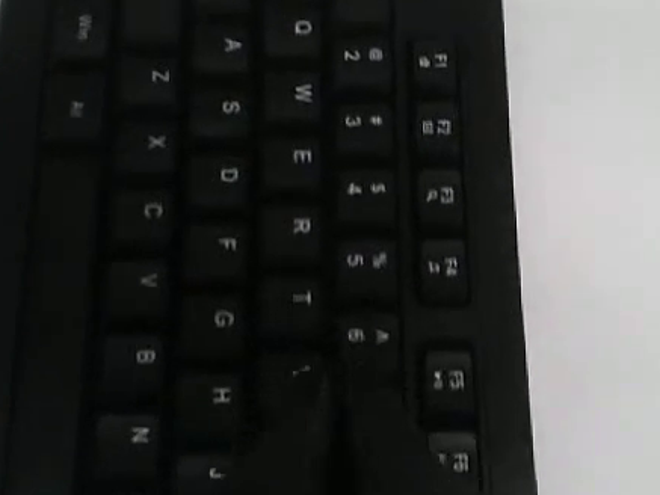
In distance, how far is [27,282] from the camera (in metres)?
0.19

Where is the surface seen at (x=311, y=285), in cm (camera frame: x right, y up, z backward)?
(-0.4, -1.0, -18.3)

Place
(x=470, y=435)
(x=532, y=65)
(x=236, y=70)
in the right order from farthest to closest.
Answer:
(x=532, y=65) → (x=236, y=70) → (x=470, y=435)

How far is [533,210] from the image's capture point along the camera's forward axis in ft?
0.69

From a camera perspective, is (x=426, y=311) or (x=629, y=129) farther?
(x=629, y=129)

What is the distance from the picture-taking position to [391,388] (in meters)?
0.18

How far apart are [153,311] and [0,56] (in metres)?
0.09

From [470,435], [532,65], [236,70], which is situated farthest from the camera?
[532,65]

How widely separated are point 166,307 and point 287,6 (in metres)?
0.09

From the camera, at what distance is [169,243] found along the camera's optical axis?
188mm

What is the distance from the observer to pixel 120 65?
0.661 ft

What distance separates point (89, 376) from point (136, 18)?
9.6cm

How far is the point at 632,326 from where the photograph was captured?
203 mm

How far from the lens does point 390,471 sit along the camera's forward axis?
8.3cm

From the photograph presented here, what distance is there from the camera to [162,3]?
8.03 inches

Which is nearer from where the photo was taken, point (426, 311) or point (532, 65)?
point (426, 311)

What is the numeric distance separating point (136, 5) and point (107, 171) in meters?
0.05

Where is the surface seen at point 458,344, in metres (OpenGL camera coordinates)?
(0.031, -0.024, -0.182)

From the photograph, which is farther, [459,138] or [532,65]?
[532,65]

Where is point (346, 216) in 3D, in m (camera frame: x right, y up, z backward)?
(0.004, 0.008, -0.187)

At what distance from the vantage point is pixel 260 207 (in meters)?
0.19

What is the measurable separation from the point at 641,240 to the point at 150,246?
0.439 ft

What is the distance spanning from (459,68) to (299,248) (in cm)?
6.6
